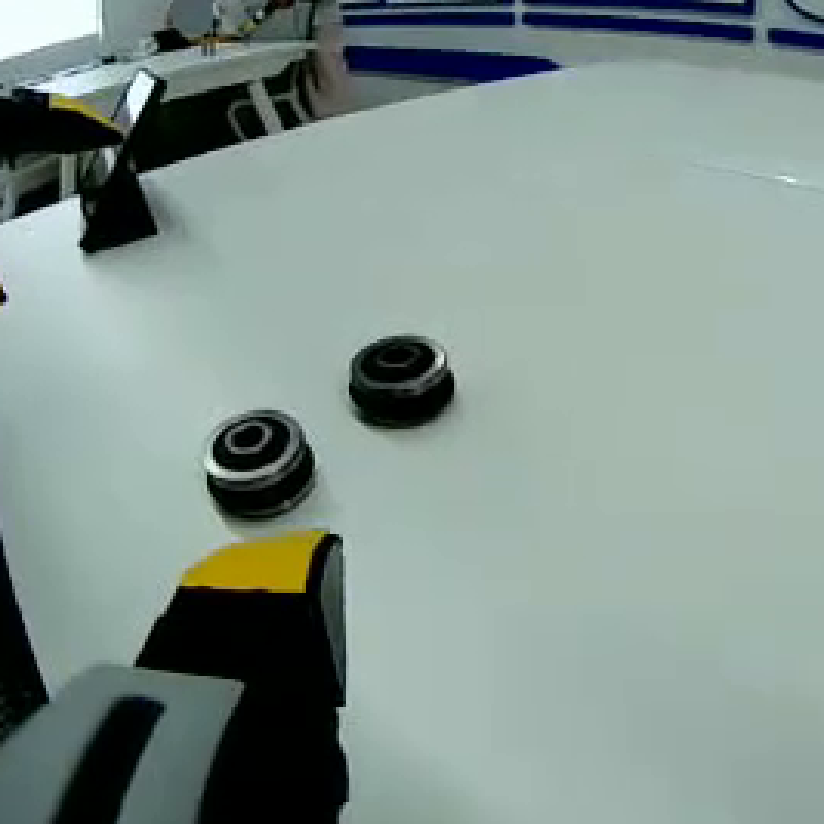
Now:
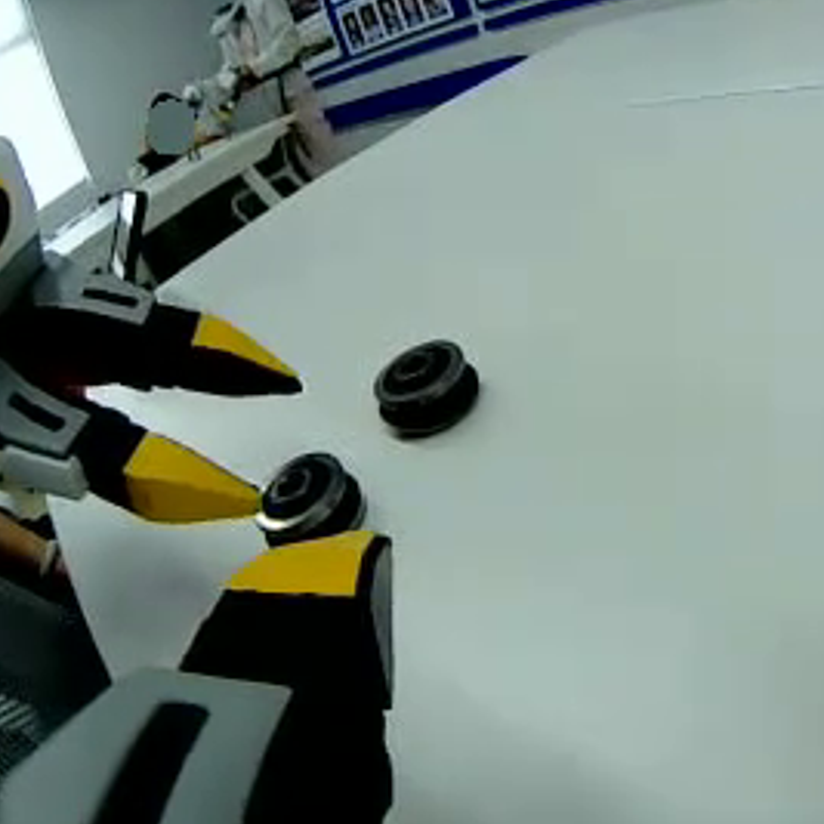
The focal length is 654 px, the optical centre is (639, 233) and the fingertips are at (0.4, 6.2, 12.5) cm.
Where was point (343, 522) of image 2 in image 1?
[295, 489]
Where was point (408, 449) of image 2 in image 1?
[371, 434]
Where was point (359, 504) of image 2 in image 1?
[311, 477]
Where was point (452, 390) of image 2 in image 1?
[429, 391]
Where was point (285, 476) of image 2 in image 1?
[242, 426]
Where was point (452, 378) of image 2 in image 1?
[432, 379]
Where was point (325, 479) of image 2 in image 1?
[283, 442]
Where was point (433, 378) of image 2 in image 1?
[413, 374]
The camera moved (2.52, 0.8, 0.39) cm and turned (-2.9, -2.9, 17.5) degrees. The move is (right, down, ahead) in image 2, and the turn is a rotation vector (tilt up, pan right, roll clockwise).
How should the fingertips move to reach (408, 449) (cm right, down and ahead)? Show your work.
In image 1: (371, 434)
Lens distortion: noticeable, but triangulation still works here
Without the rotation = (371, 434) rotated by (2.9, 2.9, -17.5) degrees = (477, 459)
Shift in x = 477 - 408 = 69 px
Pixels from centre = 477 - 639 = -162 px
Depth = (focal length * move right - pixels from centre * move ahead) / shift = (654 * 2.52 - (-162) * 0.39) / 69 = (1648.08 - (-63.18)) / 69 = 1711.26 / 69 = 24.8 cm
Right of the camera ~ -9.5 cm
Down from the camera ~ 8.9 cm
From the fingertips = (right, down, depth) - fingertips = (-9.5, 8.9, 24.8) - (0.4, 6.2, 12.5) = (-9.9, 2.7, 12.3) cm
Is that point where the fingertips would close? no
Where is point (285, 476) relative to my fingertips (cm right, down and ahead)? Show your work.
In image 1: (242, 426)
Lens distortion: too large to triangulate
Depth ~ 20.6 cm
Right of the camera ~ -13.2 cm
Down from the camera ~ 9.1 cm
From the fingertips = (right, down, depth) - fingertips = (-13.2, 9.1, 20.6) - (0.4, 6.2, 12.5) = (-13.6, 2.9, 8.1) cm
Is that point where the fingertips would close? no
